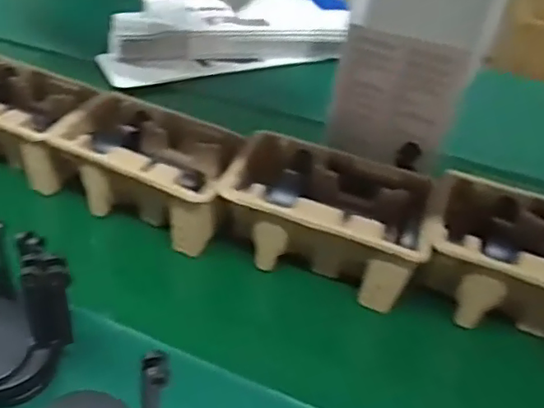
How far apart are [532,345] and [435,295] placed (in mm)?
107

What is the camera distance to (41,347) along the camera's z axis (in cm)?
54.2

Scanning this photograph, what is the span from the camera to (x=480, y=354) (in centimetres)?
74.2

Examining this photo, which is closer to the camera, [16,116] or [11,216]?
[16,116]

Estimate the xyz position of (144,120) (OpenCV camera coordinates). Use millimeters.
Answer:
(-168, -110, 754)

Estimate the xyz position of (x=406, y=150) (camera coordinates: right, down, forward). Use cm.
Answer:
(17.4, -7.2, 82.4)

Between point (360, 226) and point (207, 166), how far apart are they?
208mm

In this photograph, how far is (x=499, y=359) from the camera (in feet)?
2.403

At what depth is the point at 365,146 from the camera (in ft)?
2.723

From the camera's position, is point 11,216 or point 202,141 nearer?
point 202,141

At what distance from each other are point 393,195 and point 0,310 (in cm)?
43.9

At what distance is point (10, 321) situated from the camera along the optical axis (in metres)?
0.539

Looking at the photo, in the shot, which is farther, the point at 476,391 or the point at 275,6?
the point at 275,6

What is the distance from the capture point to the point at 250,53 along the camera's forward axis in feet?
3.649

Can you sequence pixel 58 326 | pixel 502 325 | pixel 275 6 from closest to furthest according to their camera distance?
pixel 58 326 → pixel 502 325 → pixel 275 6

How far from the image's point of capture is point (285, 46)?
109.8 cm

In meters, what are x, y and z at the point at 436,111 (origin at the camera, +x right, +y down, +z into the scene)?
(0.204, -0.119, 0.796)

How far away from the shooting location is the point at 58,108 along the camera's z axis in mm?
784

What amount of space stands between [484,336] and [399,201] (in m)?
0.184

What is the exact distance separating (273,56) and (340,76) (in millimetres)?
342

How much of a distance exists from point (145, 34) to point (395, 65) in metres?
0.535

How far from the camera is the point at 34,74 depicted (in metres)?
0.808

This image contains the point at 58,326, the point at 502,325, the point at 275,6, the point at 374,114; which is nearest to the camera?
the point at 58,326
